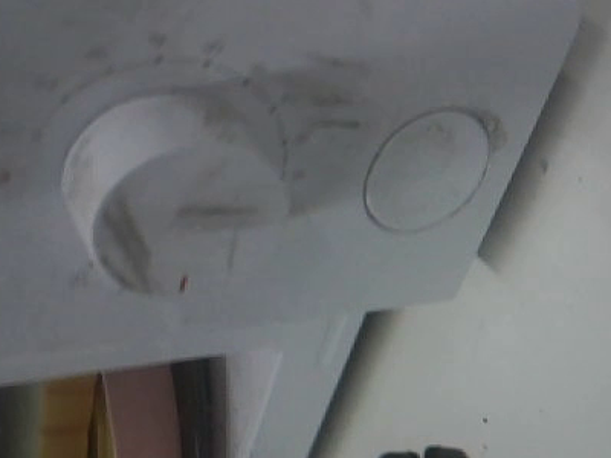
- For a 2 cm opening, is the round white knob at x=170, y=171 narrow enough?
1) Yes
2) No
- 2)
- depth of the round white knob at x=170, y=171
1) 12.8 cm
2) 26.7 cm
3) 6.2 cm
4) 3.0 cm
- 1)
- How distant is the round white knob at x=170, y=171 from the pink plate at x=130, y=399?
1) 18.4 cm
2) 9.2 cm
- 1)
- At what distance from the camera does the pink plate at x=130, y=399 appear?
1) 15.9 cm
2) 29.0 cm
- 2)
